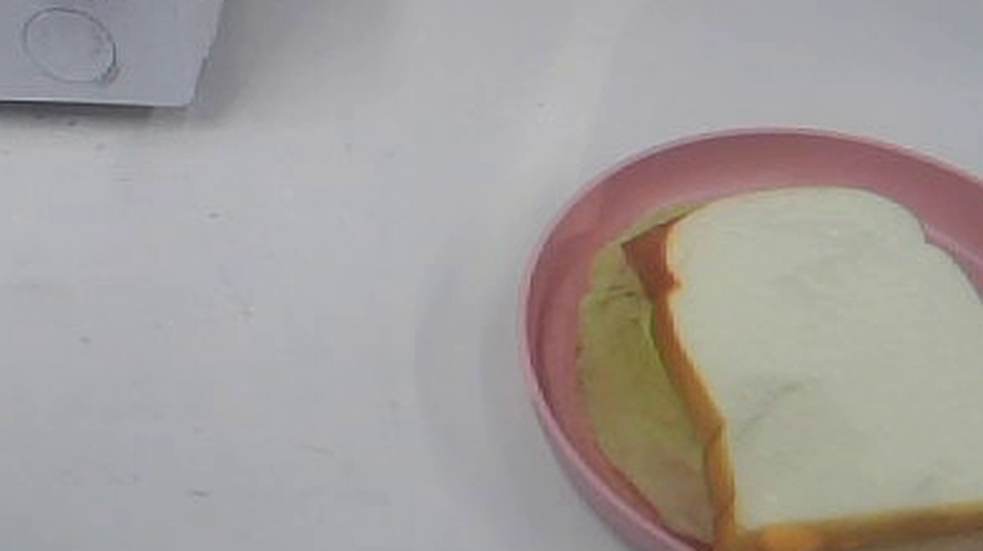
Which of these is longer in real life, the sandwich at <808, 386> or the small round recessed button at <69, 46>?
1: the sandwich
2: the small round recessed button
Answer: 1: the sandwich
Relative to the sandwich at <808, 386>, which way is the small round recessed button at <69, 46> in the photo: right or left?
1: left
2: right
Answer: 1: left
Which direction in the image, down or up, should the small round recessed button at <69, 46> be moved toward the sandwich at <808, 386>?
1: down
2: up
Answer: 1: down
